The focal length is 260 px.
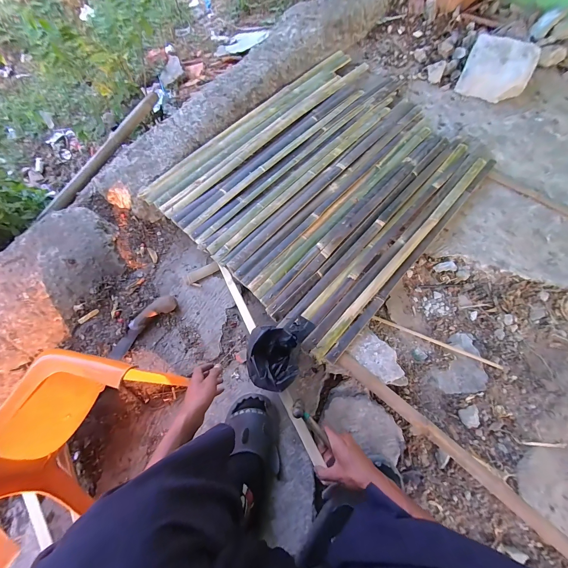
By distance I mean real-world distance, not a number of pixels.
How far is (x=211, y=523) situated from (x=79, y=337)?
0.79 metres

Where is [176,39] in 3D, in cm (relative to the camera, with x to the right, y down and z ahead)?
(-80.5, -182.9, 196.8)

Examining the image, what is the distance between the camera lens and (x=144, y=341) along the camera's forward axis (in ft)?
2.68

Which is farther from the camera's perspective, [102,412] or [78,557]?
[102,412]

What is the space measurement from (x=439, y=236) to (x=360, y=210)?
27.2 cm

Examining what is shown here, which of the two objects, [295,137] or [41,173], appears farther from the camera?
[41,173]

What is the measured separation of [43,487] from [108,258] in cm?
60.4

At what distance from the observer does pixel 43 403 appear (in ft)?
1.78

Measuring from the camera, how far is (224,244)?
2.667 feet

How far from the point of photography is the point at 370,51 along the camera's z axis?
1.18m

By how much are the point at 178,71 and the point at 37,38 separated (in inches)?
30.03

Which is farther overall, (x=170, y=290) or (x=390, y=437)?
(x=170, y=290)

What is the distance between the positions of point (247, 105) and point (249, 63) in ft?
0.65

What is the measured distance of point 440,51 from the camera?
45.37 inches

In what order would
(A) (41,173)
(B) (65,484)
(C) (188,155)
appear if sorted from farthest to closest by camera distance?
(A) (41,173), (C) (188,155), (B) (65,484)

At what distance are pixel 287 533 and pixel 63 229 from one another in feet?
3.51

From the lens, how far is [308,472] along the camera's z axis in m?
0.62

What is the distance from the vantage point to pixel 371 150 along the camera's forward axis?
37.30 inches

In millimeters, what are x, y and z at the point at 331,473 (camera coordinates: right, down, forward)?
(96, 387, 537)

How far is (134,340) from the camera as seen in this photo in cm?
80.9

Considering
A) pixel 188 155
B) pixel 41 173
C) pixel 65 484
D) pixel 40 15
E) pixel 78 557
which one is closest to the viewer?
pixel 78 557

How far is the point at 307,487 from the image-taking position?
61.3 centimetres

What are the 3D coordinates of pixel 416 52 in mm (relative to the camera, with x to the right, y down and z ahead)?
(584, -1020, 1159)
